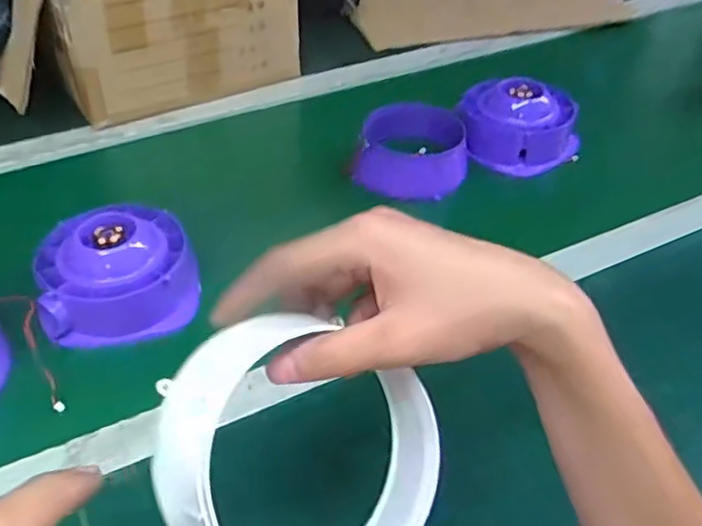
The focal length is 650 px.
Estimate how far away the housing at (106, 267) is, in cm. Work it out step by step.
Opposite edges: (33, 275), (199, 275)
Physical size ≈ 14.8 cm
Apparent size = 199 − 33 = 166 px
Distance = focal length × physical size ÷ apparent size = 650 × 14.8 ÷ 166 = 58.0 cm
